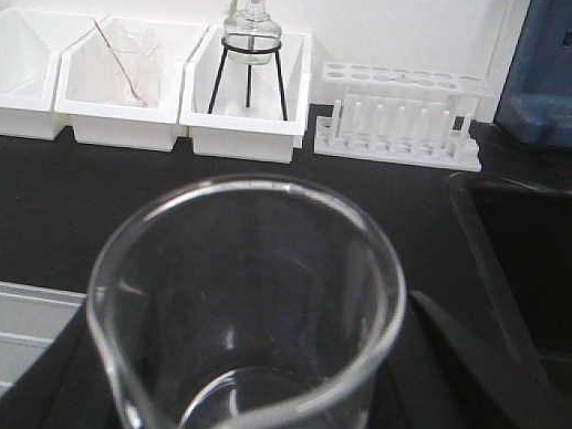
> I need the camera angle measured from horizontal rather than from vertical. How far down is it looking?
~35°
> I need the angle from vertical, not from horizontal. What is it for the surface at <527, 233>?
~4°
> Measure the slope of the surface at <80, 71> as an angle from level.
~80°
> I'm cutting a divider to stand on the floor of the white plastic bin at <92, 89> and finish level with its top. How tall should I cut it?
~10 cm
